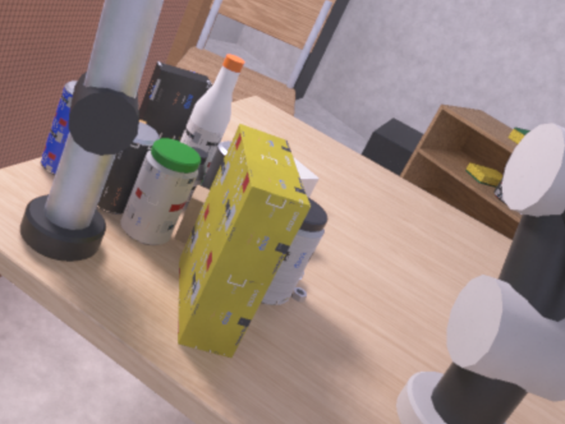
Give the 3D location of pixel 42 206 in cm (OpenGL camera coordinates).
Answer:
(-29.4, 0.7, -77.0)

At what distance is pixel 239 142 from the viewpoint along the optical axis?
2.445ft

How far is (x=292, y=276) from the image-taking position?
2.780 feet

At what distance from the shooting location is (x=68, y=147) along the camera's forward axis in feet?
2.344

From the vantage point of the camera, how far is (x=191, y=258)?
0.798 meters

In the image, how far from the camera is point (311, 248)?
0.834 metres

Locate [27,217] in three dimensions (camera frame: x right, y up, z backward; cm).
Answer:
(-30.2, -0.7, -74.4)

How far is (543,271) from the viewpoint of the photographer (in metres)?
0.702

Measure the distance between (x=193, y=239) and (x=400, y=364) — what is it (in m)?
0.326

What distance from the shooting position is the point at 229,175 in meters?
0.742

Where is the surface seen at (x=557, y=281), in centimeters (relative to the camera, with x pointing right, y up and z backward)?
(28.7, -7.1, -70.0)

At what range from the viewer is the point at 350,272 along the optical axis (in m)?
1.047

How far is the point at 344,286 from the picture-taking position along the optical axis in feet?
3.280
